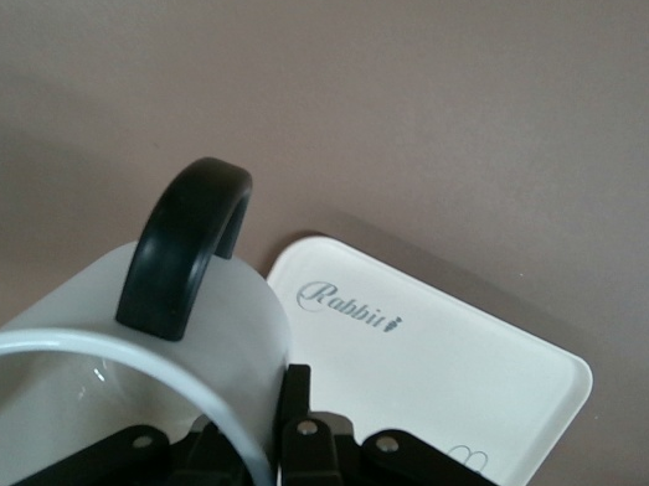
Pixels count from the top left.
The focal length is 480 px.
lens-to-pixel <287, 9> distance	12.4 inches
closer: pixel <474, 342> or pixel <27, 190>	pixel <27, 190>
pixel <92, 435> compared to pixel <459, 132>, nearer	pixel <92, 435>
